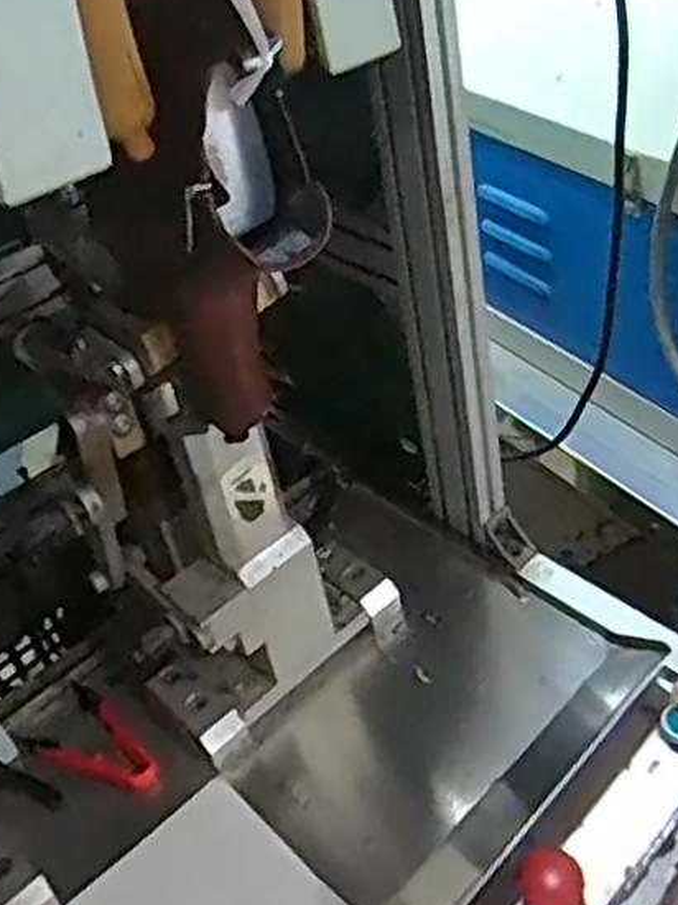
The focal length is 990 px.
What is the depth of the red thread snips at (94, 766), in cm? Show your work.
Opposite edges: (72, 687), (161, 776)
Actual size ≈ 9.0 cm
Apparent size = √((161 − 72)² + (776 − 687)²) = 126 px
Depth = focal length × actual size / apparent size = 990 × 9.0 / 126 = 70.7 cm
